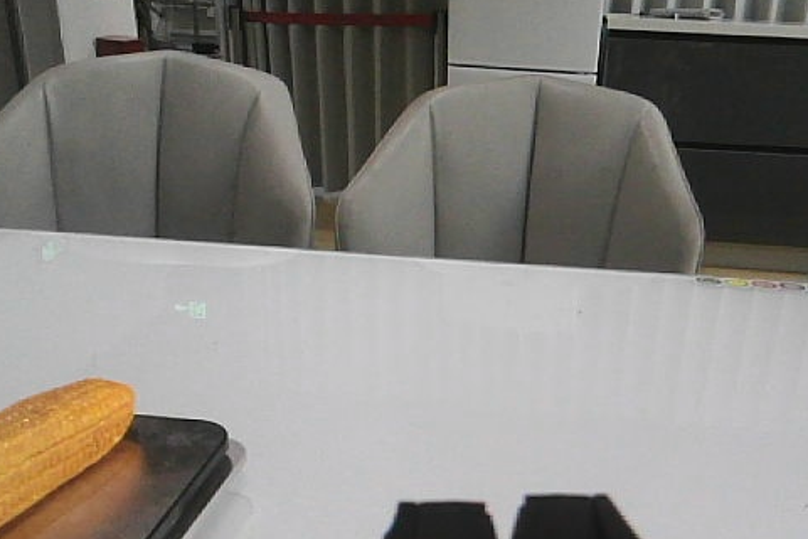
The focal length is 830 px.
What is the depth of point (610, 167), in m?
1.12
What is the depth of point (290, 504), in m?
0.46
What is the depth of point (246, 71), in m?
1.19
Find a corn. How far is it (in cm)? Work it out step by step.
Position in the image: (15, 455)
Opposite edges: (2, 411), (55, 489)
Span in pixels = √((55 - 2)² + (489 - 411)²) = 94 px
True span ≈ 4.4 cm
Distance = focal length × true span / span in pixels = 830 × 4.4 / 94 = 38.9 cm
